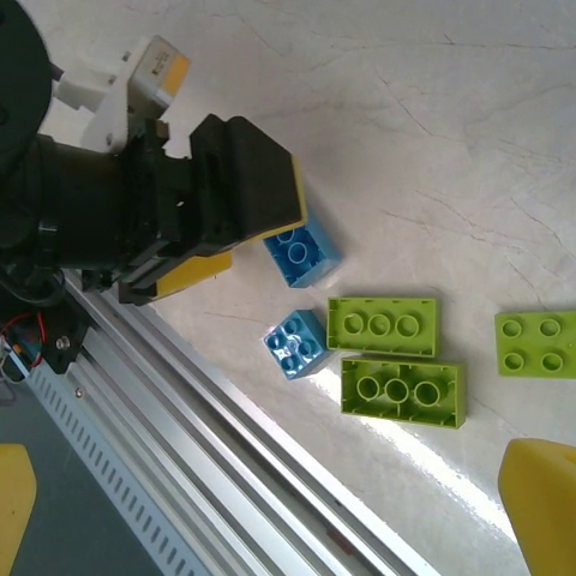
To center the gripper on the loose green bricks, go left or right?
right
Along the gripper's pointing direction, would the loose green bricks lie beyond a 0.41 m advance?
no
